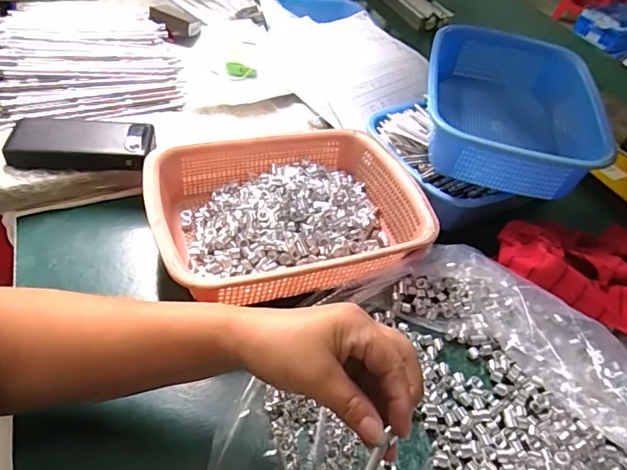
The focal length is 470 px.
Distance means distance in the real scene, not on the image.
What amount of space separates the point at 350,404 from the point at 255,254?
0.774 feet

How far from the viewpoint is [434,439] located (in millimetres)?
411

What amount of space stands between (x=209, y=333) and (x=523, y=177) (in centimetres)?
38.7

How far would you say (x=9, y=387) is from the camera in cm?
32.5

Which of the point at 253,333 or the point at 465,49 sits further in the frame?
the point at 465,49

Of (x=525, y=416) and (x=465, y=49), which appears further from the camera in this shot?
(x=465, y=49)

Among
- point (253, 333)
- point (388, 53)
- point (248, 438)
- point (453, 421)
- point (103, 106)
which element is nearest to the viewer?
point (253, 333)

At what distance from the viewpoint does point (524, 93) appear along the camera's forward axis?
2.226 feet

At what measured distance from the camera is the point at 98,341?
31.6cm

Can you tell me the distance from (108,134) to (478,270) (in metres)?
0.455

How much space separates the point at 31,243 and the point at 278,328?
346mm

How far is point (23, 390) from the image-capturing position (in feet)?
1.078

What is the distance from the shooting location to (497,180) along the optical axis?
1.745ft

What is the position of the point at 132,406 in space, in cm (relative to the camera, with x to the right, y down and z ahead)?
(-15.6, 14.7, 40.1)

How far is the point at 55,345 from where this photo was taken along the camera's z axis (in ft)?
1.039

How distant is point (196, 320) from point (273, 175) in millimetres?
281

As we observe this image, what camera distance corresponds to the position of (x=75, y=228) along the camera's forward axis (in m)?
0.526

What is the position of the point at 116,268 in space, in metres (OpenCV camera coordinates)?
(-0.211, 0.036, 0.498)

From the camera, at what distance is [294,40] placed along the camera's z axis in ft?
2.742

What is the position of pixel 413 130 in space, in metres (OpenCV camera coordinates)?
(0.133, -0.139, 0.619)

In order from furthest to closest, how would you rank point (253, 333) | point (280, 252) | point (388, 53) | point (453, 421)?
point (388, 53)
point (280, 252)
point (453, 421)
point (253, 333)

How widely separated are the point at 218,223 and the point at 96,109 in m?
0.245

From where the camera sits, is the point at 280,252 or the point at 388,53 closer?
the point at 280,252
